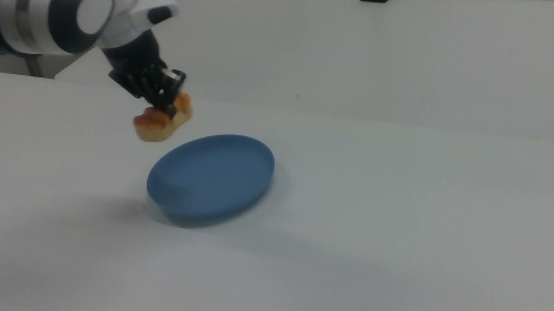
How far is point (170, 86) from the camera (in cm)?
103.8
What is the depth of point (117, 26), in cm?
94.2
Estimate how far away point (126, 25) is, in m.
0.95
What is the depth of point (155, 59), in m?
1.02
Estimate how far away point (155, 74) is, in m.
1.03
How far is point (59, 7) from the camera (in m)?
0.82
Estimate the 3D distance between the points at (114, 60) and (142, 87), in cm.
8.6
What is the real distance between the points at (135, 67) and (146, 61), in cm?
1.7
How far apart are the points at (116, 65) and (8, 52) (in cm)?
15.7
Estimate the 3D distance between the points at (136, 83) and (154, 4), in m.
0.15
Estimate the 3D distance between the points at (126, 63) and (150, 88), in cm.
7.0
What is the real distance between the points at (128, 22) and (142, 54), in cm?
6.1
